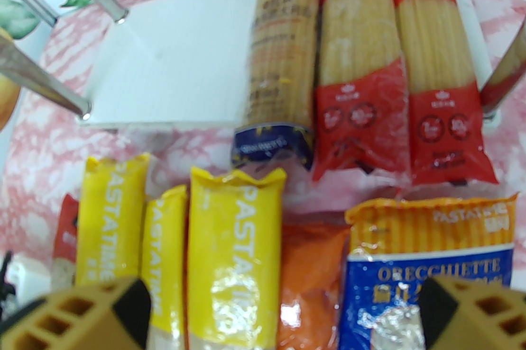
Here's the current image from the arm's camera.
Moving a pointer leftward across the image, is the red pack seen at (x=447, y=152) reached after the yellow pack seen at (x=112, y=201)?
a. yes
b. no
Answer: b. no
If a zoomed-in crop is centered on the red pack seen at (x=447, y=152) and I want it on the yellow pack seen at (x=112, y=201) instead, which way do I slide the crop, left or right?
a. right
b. left
Answer: b. left
